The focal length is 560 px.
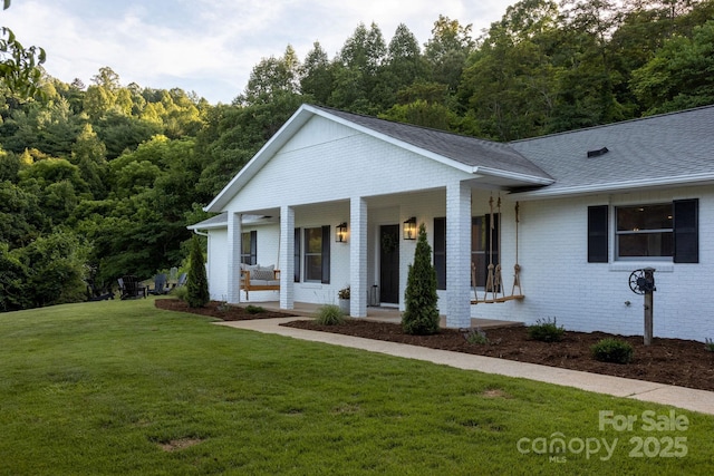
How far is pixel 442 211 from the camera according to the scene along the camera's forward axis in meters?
12.4

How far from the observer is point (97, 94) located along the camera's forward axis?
168ft

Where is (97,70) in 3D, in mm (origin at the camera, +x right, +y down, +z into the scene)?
(-32000, -20645, 68500)

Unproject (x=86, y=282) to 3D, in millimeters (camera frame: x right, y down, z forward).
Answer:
(-12760, 2105, 26188)

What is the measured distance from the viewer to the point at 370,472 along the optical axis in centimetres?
347

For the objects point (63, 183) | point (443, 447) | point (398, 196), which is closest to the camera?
point (443, 447)

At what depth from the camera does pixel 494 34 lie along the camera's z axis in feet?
114

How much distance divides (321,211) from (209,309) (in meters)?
4.05

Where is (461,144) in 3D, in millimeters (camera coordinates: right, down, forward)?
(2247, -2019, 11961)

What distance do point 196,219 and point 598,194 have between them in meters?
22.7

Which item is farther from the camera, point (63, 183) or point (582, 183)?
point (63, 183)

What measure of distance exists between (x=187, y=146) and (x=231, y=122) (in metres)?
5.06

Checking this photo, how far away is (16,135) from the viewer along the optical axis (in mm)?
39344

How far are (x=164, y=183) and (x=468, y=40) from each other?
91.6 feet

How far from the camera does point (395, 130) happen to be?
11531 mm

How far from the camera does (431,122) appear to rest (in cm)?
2620

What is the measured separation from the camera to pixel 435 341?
28.5 feet

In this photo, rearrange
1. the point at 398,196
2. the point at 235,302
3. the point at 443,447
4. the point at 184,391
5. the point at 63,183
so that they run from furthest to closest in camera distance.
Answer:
1. the point at 63,183
2. the point at 235,302
3. the point at 398,196
4. the point at 184,391
5. the point at 443,447

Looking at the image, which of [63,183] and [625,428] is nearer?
[625,428]

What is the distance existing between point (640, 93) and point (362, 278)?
58.4ft

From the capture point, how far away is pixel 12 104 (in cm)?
4447

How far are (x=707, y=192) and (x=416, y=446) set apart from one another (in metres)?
6.93

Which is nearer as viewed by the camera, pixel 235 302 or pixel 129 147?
pixel 235 302
